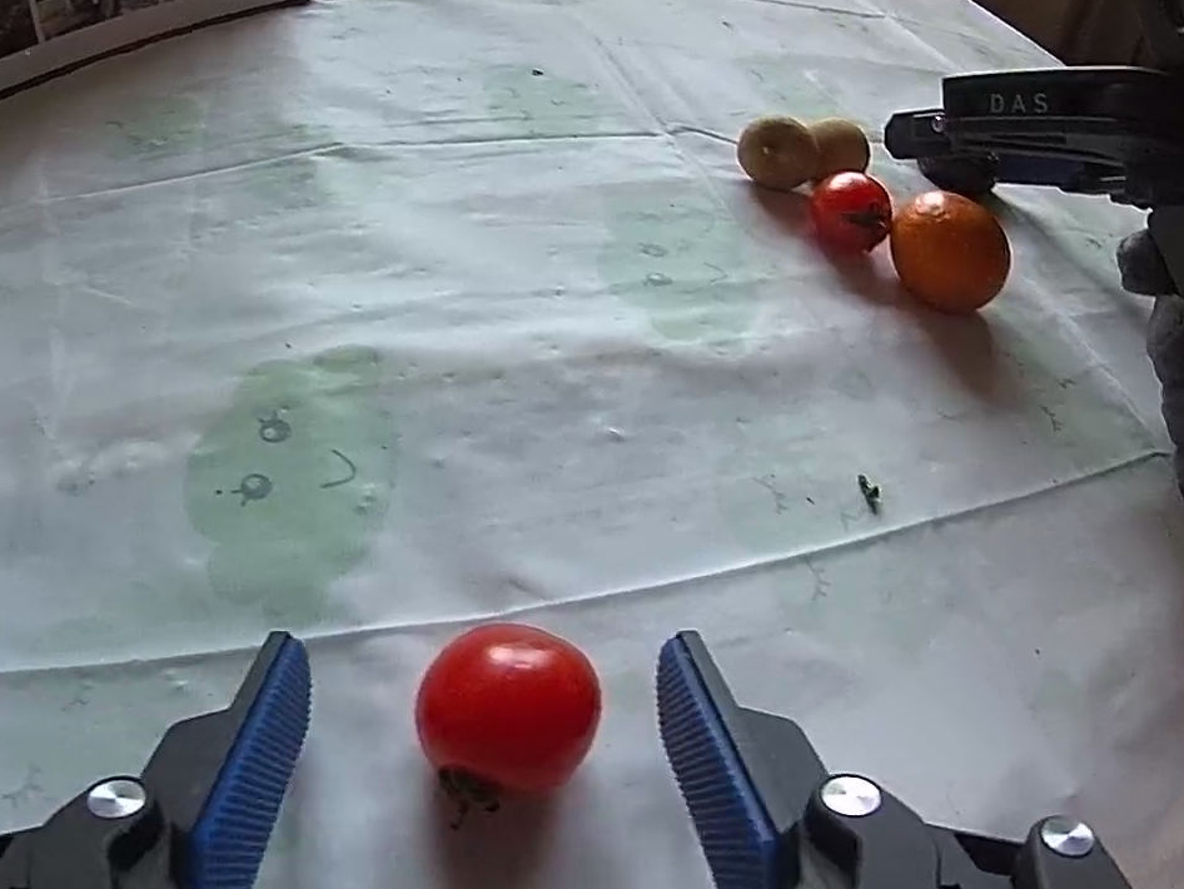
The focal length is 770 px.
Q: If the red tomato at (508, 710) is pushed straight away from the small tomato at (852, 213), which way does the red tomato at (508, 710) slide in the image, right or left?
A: Left.
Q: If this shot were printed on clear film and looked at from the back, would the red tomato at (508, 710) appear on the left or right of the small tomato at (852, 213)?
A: Right.
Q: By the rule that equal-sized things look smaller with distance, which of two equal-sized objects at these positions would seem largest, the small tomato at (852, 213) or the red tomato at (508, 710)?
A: The red tomato.
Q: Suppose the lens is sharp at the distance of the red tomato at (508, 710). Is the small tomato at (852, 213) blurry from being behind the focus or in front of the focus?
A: Behind the focus.
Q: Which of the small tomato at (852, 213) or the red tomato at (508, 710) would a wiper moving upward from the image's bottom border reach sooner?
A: The red tomato.
